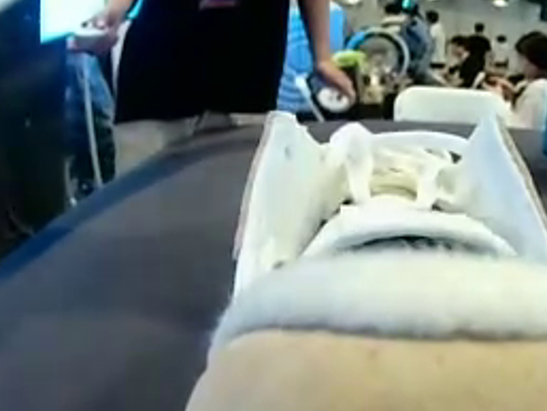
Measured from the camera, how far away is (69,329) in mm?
270

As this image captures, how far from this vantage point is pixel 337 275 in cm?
5.2

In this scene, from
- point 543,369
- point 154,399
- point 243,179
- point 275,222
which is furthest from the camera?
point 243,179

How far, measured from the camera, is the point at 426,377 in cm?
4.2

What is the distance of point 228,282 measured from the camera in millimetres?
293

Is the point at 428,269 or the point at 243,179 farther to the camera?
the point at 243,179

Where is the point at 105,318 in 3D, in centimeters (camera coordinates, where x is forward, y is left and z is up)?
(27.5, 11.4, -6.4)

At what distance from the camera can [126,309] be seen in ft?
0.921

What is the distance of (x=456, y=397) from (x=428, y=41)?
354.2cm

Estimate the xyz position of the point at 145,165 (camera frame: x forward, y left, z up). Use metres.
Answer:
(0.712, 0.210, 0.073)

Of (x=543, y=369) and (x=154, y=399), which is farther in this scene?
(x=154, y=399)

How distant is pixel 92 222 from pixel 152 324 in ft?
0.850

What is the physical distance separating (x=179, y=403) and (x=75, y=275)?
0.667ft

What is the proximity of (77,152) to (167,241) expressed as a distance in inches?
91.36

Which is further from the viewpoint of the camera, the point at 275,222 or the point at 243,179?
the point at 243,179

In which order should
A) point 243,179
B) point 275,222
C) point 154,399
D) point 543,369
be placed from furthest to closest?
point 243,179 > point 154,399 > point 275,222 > point 543,369

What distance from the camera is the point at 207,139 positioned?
2.813 feet

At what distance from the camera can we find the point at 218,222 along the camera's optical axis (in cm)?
40.7

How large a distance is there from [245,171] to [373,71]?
252.2 centimetres

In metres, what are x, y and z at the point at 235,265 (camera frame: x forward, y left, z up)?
(0.317, 0.027, -0.041)

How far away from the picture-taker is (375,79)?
280.3cm

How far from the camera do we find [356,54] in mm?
2606
